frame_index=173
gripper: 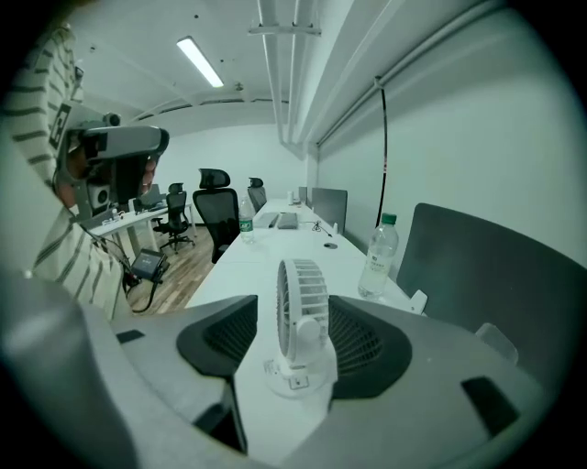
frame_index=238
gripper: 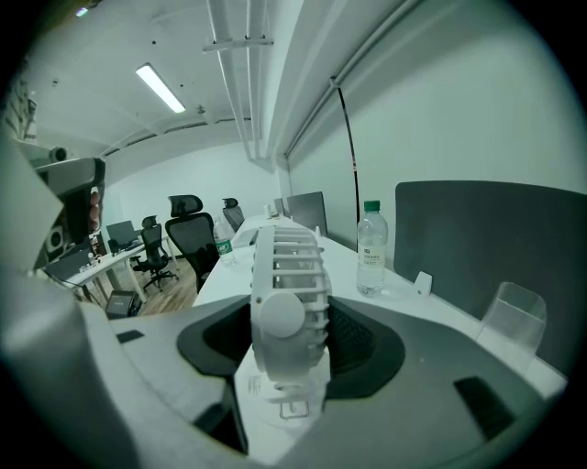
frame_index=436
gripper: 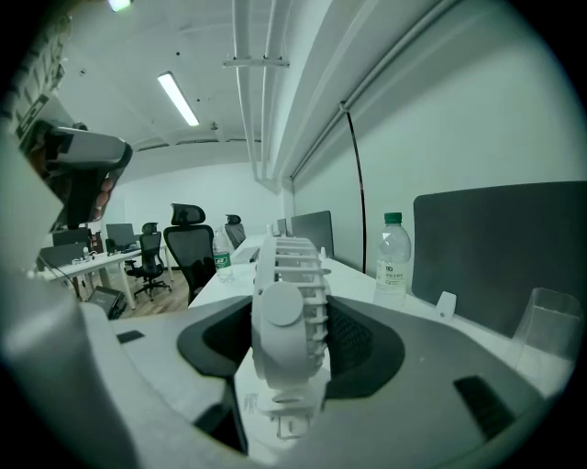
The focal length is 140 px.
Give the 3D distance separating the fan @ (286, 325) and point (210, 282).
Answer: Approx. 58.3 cm.
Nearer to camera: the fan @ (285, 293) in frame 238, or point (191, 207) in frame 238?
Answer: The fan @ (285, 293) in frame 238.
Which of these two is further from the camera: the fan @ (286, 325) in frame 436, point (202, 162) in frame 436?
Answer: Point (202, 162) in frame 436.
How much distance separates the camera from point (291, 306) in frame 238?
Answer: Approx. 6.7 cm.
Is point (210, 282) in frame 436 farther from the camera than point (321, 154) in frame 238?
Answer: No.
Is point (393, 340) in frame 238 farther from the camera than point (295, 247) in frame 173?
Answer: No.
